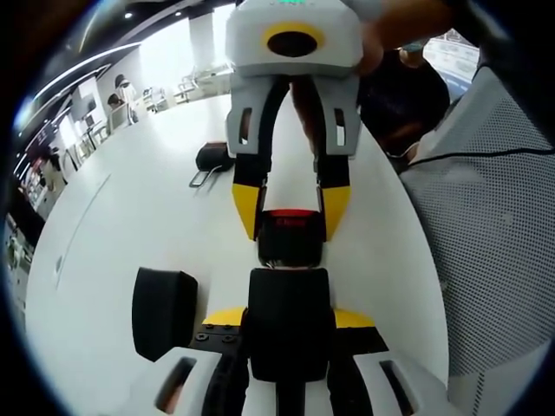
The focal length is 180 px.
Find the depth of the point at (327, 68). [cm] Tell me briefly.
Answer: The camera sees the point at (327, 68) at a depth of 8.4 centimeters.
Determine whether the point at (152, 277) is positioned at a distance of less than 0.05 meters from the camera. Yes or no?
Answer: no
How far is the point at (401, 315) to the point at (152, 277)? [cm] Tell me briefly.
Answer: The distance of the point at (401, 315) from the point at (152, 277) is about 21.2 centimeters.
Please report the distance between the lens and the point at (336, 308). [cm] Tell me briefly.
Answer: In this image, the depth of the point at (336, 308) is roughly 13.5 centimeters.
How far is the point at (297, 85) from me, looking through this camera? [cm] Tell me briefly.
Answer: Along the camera's viewing axis, the point at (297, 85) is 12.3 centimeters out.
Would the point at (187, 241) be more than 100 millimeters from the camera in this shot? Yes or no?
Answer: yes
